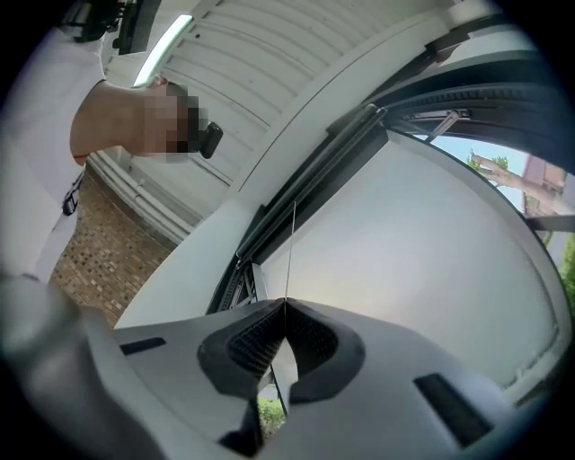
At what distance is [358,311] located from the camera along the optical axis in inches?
11.61

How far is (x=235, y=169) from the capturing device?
137.9 centimetres

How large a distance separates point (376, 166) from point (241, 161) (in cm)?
135.5

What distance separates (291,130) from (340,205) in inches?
36.42

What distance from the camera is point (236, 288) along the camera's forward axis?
1.662ft

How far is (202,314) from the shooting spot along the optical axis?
404 millimetres

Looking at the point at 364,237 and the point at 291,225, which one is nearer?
the point at 364,237

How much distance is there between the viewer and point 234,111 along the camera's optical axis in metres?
1.052

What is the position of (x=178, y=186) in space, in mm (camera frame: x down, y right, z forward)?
(-586, -1430, 1454)

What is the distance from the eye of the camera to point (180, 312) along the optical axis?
353 mm

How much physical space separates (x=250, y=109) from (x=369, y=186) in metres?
1.402

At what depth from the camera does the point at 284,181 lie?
117.8 cm

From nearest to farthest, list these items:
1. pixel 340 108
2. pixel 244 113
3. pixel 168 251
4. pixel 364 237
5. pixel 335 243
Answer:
pixel 364 237 < pixel 335 243 < pixel 340 108 < pixel 244 113 < pixel 168 251

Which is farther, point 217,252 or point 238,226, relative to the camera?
point 238,226

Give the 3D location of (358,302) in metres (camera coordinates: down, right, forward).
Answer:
(0.184, 0.184, 0.304)

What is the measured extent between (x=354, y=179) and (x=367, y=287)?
1.148ft

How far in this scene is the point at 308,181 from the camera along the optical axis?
1.460 ft
